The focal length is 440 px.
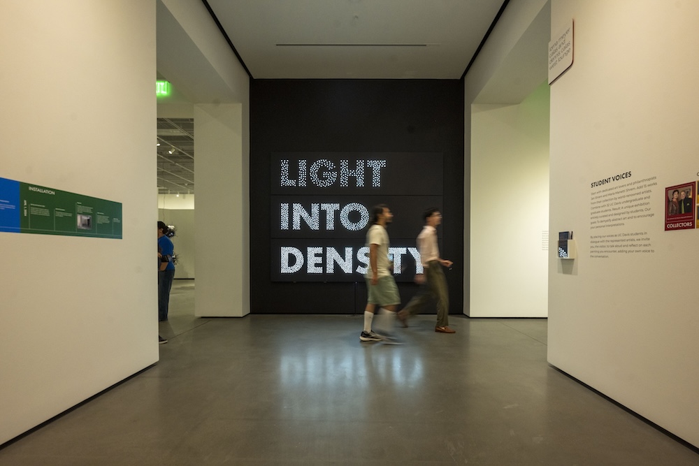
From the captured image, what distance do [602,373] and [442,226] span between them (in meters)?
4.14

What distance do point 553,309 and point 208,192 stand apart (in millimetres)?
4991

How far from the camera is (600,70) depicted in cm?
318

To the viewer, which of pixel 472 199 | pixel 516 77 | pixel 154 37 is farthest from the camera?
pixel 472 199

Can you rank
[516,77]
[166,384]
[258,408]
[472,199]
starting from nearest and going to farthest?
[258,408] → [166,384] → [516,77] → [472,199]

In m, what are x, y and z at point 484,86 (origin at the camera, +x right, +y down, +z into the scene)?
(1.81, -1.97, 5.92)

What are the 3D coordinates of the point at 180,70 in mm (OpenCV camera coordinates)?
(-2109, -2026, 5504)

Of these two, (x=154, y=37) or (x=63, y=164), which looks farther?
(x=154, y=37)

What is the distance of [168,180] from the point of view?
1859 cm

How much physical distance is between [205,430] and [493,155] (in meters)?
5.59

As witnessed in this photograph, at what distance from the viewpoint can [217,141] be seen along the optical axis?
667 centimetres

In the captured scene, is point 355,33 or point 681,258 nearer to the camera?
point 681,258

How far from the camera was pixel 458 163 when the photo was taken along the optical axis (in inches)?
280

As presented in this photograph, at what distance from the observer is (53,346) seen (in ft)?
8.66

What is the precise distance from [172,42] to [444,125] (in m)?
4.20

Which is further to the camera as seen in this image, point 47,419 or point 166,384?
point 166,384

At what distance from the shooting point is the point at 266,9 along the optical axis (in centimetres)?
521

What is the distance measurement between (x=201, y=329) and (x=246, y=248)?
1591 mm

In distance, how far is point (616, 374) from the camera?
2920 mm

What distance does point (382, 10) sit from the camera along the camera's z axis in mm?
5211

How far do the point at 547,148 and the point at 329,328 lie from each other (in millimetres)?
4156

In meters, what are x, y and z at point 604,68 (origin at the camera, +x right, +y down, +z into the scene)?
(1.81, -1.16, 3.12)

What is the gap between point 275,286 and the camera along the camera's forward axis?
7.10m
